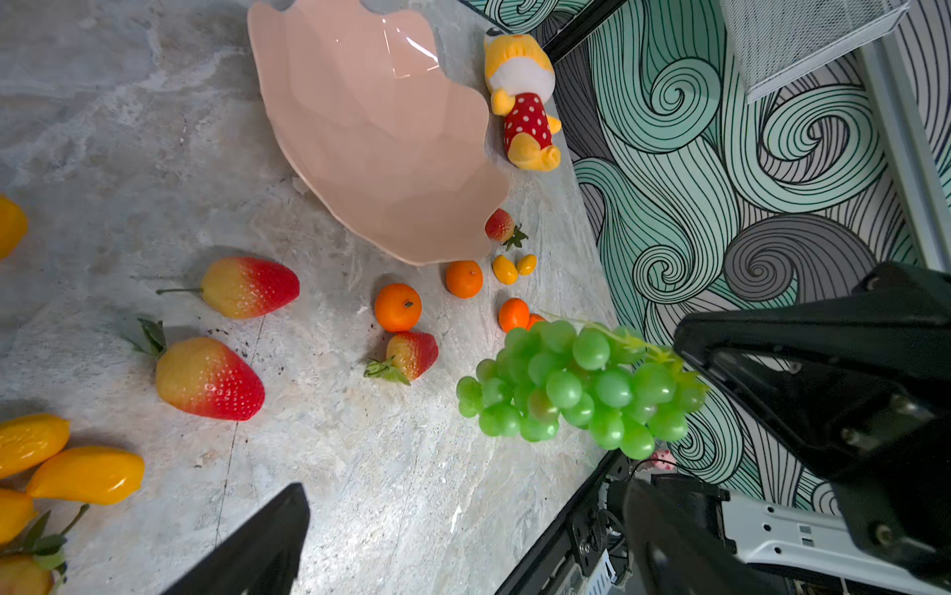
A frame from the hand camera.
Q: Can you tell if your hand is to the right of the salmon-pink fruit bowl at <378, 127>? Yes or no?
A: Yes.
Q: In this photo, is the strawberry at <411, 348> on the right or the left side of the gripper?
A: Left.
Q: Vertical direction only, in the image: which way is the salmon-pink fruit bowl at <378, 127> from the strawberry at <411, 348>, up or down?
A: Up.
